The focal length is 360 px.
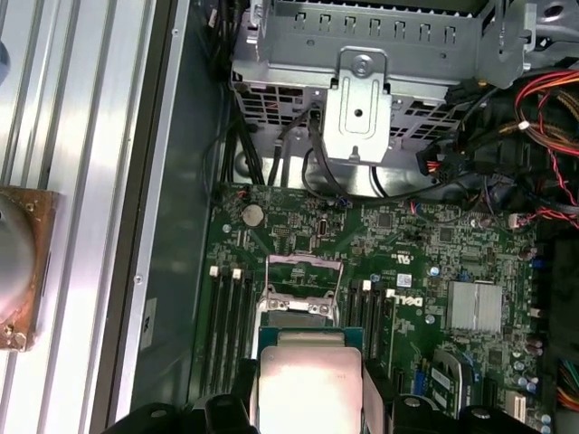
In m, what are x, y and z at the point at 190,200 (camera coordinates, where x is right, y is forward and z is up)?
(-0.076, 0.275, 0.016)

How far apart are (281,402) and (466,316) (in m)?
0.234

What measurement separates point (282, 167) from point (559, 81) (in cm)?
22.7

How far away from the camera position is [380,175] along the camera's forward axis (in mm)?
352

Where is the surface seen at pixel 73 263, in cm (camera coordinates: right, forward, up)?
(-21.7, 35.6, -4.3)

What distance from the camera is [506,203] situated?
334mm

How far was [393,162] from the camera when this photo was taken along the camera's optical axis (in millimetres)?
354

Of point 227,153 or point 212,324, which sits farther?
point 227,153

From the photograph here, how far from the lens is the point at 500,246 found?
0.330m

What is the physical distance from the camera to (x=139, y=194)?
18.8 cm

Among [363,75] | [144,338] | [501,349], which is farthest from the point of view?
[501,349]

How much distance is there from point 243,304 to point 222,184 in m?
0.114

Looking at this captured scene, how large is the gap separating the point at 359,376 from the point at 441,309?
213 mm

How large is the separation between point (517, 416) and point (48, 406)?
43.1 cm

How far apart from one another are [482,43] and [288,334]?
0.252m

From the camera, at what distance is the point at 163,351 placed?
0.252 meters

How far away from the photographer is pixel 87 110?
37.3 cm

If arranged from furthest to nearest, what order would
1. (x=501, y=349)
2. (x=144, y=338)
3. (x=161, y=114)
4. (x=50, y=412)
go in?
(x=50, y=412), (x=501, y=349), (x=144, y=338), (x=161, y=114)

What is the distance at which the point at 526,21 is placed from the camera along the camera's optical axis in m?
0.215

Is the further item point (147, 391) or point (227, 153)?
point (227, 153)

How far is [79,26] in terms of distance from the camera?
1.259 ft

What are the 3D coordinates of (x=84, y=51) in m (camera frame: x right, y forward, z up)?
(-0.221, 0.381, 0.182)

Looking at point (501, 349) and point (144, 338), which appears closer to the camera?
point (144, 338)
